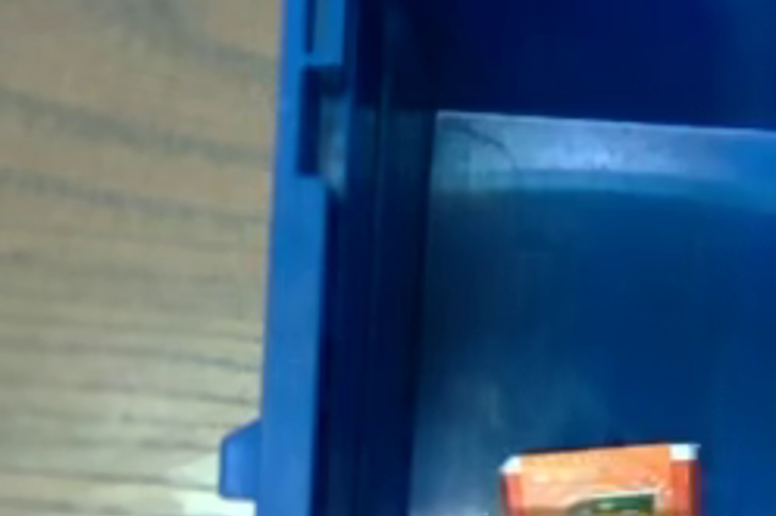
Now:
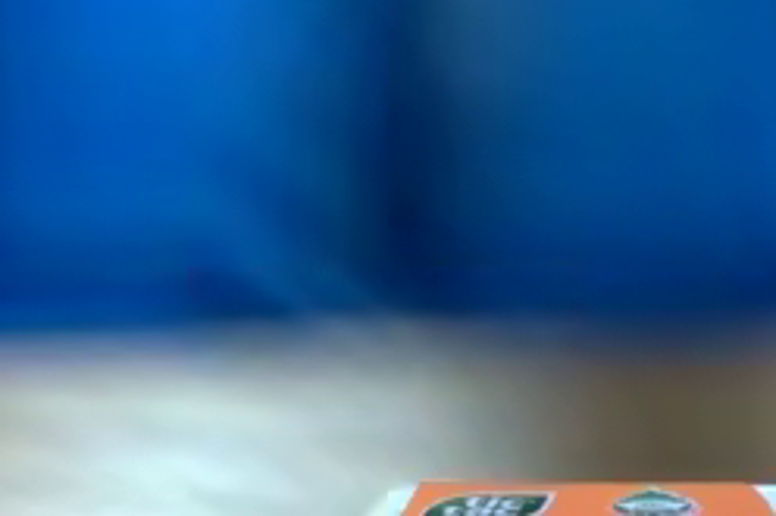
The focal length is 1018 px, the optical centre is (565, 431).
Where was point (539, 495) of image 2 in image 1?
moved
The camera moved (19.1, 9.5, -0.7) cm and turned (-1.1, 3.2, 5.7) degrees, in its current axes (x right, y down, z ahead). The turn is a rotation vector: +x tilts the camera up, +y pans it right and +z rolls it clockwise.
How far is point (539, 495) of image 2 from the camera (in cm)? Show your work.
Same point in image 1: it moved, so can't triangulate
Estimated depth ~ 8.6 cm
